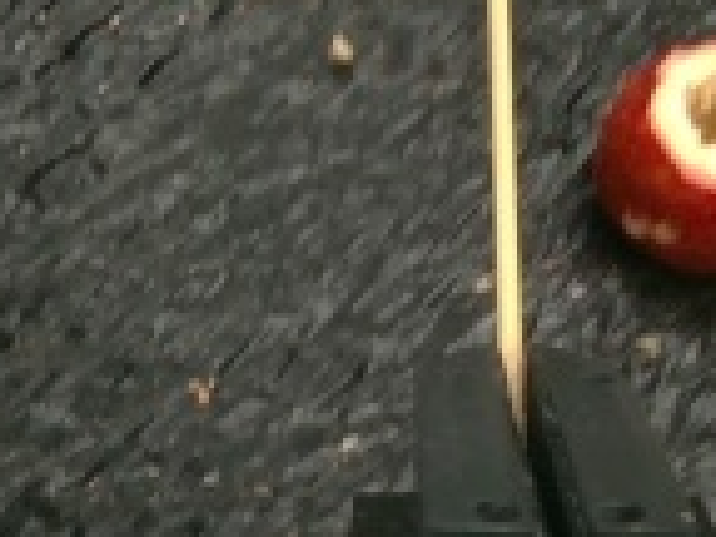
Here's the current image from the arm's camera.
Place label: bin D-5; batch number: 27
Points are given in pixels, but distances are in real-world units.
**Length of the straight line joining the spot at (x=609, y=529) and the spot at (x=365, y=32)? Roughly is fine.**
112 millimetres

**I need the actual distance from the spot at (x=415, y=17) to the spot at (x=171, y=151), not the on-screen one. Roughly is fine.**
46 millimetres

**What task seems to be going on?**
Picking up or moving a thin stick.

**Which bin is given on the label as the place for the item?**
The label gives bin D-5.

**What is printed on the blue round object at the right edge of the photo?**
The round object is red, not blue.

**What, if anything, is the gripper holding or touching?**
The gripper is holding a thin, pale stick between its jaws.

**Find the real distance, not the image one, between the spot at (x=126, y=77) and the spot located at (x=96, y=355). Roughly is fine.**
45 millimetres

